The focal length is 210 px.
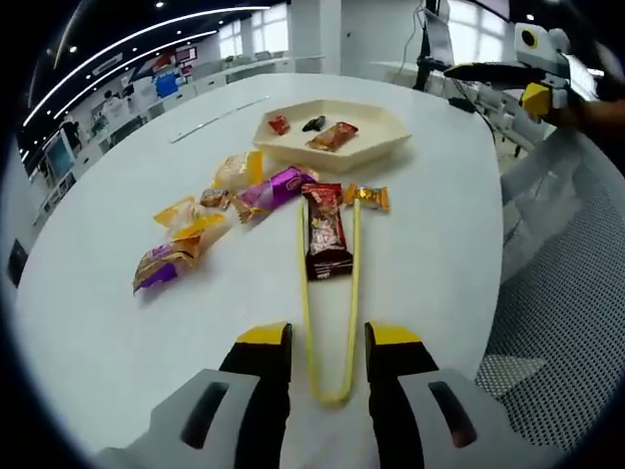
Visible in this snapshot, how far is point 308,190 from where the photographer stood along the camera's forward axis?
0.186 metres

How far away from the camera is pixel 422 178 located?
0.706 feet

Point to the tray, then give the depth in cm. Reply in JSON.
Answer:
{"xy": [390, 146], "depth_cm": 22.3}

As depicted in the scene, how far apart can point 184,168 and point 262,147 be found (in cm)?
14.7

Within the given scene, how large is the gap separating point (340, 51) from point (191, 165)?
186.66 inches

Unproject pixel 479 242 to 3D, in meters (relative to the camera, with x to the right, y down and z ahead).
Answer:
(0.156, 0.007, 0.154)

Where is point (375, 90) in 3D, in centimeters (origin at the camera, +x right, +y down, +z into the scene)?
(18.4, -44.0, 51.8)

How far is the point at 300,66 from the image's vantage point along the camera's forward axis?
3360 millimetres

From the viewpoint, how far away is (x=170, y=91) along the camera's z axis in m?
1.478

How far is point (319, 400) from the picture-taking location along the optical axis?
95 mm

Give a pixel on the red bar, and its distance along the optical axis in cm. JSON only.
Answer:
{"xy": [327, 233], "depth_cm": 15.7}

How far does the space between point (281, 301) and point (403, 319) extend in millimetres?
82

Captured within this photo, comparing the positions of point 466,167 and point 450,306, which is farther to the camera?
point 466,167

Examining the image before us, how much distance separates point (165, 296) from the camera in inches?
5.57

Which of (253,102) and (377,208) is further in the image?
(253,102)

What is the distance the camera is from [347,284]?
0.469 feet

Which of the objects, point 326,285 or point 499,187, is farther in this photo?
point 499,187

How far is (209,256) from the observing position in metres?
0.166

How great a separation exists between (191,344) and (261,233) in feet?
0.352
